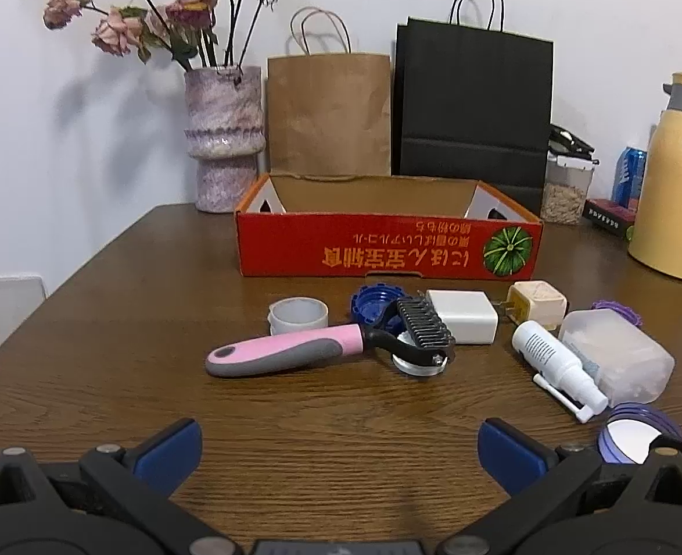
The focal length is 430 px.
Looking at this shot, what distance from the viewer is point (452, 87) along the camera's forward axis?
61.9 centimetres

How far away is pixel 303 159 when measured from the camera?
70.3 centimetres

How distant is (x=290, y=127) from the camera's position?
69.1 cm

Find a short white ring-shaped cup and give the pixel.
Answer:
(298, 315)

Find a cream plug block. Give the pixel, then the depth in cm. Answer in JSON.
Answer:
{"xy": [537, 302], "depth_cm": 34.6}

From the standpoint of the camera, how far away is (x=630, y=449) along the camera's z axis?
0.699ft

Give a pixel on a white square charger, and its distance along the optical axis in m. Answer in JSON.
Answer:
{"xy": [462, 315], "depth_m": 0.324}

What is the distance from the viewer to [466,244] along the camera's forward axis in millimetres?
440

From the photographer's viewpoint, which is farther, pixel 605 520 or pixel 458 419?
pixel 458 419

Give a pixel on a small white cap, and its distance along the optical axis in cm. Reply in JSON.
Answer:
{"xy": [414, 368], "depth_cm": 29.6}

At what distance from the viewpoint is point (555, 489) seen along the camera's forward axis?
71 mm

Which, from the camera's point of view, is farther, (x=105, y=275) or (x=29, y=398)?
(x=105, y=275)

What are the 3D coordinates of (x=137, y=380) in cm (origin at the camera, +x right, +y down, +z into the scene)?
(-14.8, 7.3, 28.5)

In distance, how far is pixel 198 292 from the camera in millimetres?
417

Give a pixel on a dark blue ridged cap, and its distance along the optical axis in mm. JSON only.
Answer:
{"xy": [372, 305], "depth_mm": 350}

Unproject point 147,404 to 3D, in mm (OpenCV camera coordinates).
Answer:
(-131, 83, 262)

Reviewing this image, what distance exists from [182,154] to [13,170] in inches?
16.50

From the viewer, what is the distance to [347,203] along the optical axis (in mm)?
649

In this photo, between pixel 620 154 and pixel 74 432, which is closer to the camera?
pixel 74 432

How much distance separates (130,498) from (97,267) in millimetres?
495

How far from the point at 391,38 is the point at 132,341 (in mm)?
644

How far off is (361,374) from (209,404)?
10.7 centimetres

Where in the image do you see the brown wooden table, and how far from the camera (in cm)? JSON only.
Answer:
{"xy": [82, 346], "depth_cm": 32.2}
